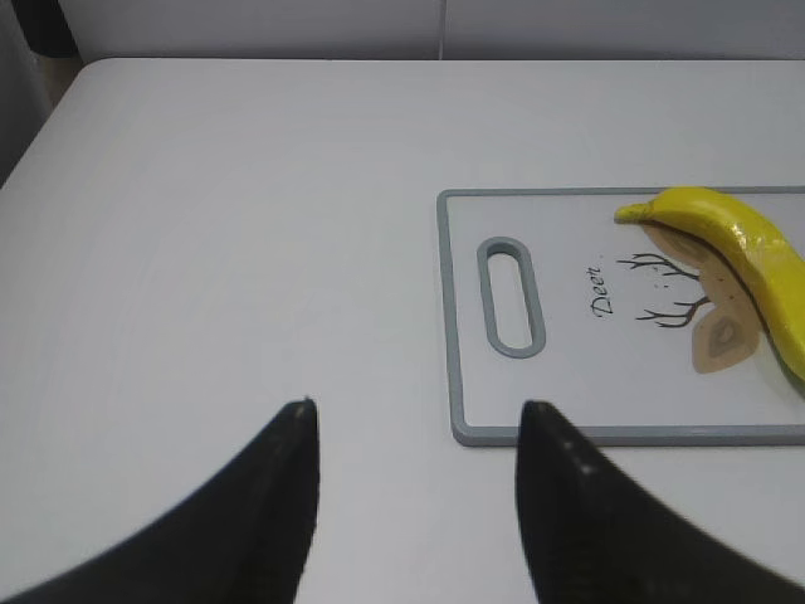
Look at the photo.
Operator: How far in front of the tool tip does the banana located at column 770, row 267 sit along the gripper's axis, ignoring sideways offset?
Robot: 297 mm.
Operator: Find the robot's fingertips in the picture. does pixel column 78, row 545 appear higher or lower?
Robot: Lower.
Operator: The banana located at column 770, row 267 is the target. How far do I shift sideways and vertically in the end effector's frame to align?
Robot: Right: 242 mm, down: 64 mm.
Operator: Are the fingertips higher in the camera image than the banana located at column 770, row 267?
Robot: No.
